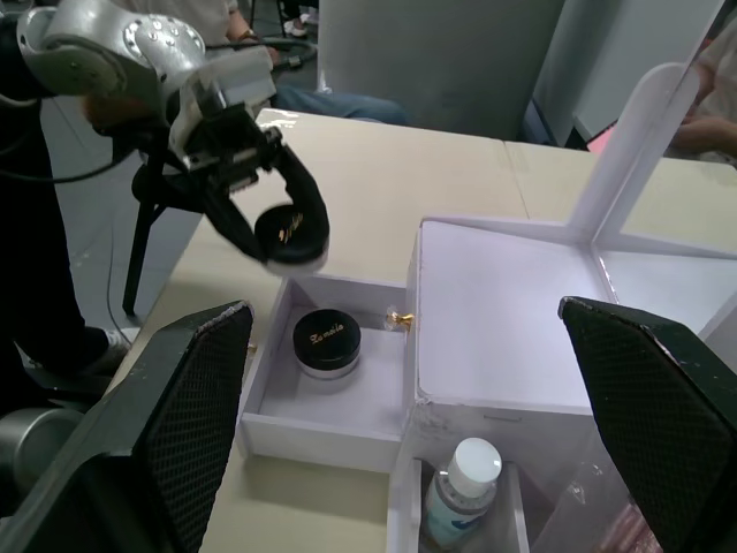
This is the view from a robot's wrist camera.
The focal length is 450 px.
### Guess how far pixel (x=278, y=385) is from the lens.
13.8 inches

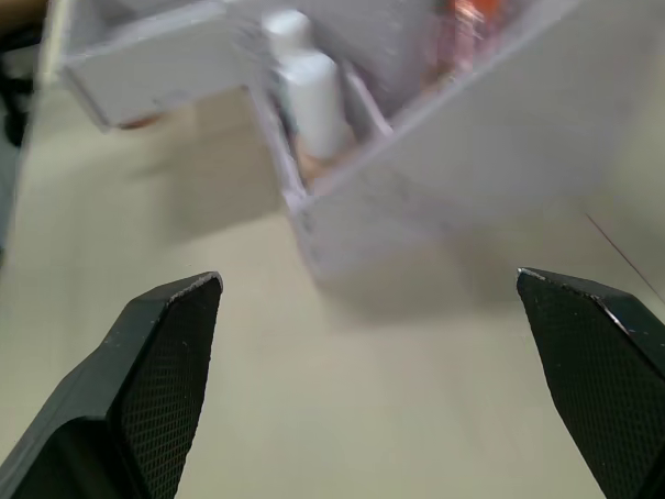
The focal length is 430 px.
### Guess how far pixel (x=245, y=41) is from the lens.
10.1 inches

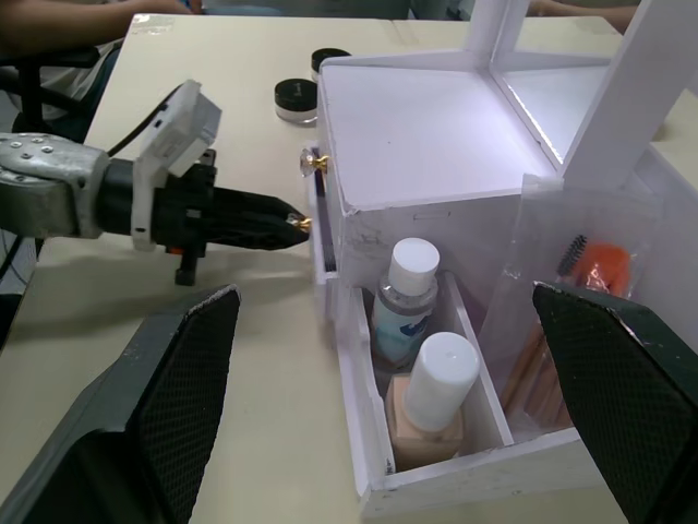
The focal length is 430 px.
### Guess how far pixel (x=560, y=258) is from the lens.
9.1 inches

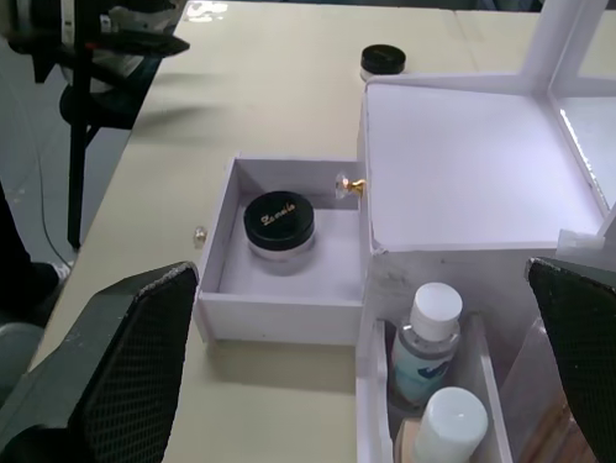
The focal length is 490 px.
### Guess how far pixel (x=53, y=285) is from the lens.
44.5 inches

